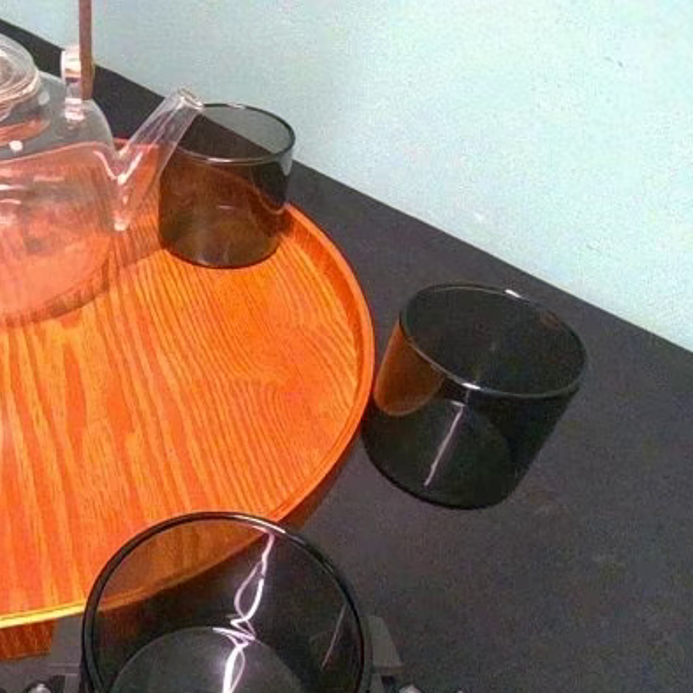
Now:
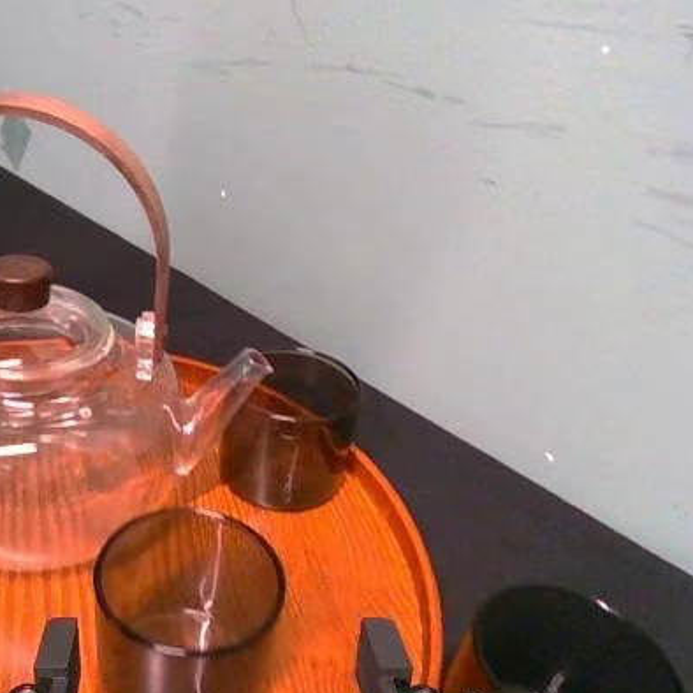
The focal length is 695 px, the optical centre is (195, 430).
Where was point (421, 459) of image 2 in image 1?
[356, 227]
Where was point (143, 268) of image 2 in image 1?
hidden
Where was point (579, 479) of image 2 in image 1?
[507, 234]
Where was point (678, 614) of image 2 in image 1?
[591, 340]
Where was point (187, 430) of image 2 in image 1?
[121, 179]
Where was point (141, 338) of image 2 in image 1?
[67, 72]
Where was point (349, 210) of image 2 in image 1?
out of view
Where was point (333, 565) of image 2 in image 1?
[272, 310]
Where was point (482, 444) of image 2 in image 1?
[416, 213]
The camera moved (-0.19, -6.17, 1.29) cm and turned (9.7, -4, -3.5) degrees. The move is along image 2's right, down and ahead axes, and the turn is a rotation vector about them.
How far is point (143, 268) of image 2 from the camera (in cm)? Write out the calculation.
Match in image 1: hidden, so can't triangulate
Depth ≈ 61.5 cm
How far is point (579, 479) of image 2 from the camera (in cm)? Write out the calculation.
Match in image 1: (507, 234)
Lens distortion: small
Corrected for the turn = (507, 234) rotated by (-9.7, 4, 3.5) degrees = (565, 372)
Shift in y = 372 - 479 = -107 px
Pixels from centre = 372 - 430 = -58 px
Depth = (focal length * move down - pixels from centre * move ahead) / shift = (695 * (-6.17) - (-58) * 1.29) / (-107) = (-4288.15 - (-74.82)) / (-107) = -4213.33 / (-107) = 39.4 cm
